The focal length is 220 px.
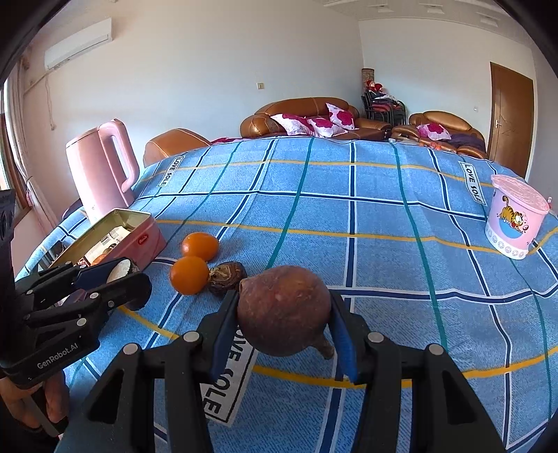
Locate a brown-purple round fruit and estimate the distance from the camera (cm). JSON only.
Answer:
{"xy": [284, 319], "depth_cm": 8.6}

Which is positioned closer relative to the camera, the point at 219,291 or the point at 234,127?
the point at 219,291

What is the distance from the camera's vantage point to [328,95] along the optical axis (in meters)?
2.859

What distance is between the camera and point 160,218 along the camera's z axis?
318 mm

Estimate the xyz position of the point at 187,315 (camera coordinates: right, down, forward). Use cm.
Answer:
(-8.3, 6.7, 16.9)

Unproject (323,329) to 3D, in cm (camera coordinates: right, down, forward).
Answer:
(2.0, 4.3, 9.5)

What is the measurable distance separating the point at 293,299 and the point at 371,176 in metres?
0.282

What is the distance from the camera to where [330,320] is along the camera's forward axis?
99mm

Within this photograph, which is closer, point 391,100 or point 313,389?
point 313,389

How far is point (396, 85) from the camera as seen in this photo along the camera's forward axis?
2772 millimetres

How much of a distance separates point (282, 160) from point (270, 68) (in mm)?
2787

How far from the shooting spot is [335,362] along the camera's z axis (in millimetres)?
126

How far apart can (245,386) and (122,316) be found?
15.0 centimetres

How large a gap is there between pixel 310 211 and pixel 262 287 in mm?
195

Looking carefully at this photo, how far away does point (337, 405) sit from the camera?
3.97 inches

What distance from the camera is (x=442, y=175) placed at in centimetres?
26.8

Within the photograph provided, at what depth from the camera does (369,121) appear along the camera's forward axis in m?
2.771

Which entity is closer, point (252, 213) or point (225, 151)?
point (252, 213)
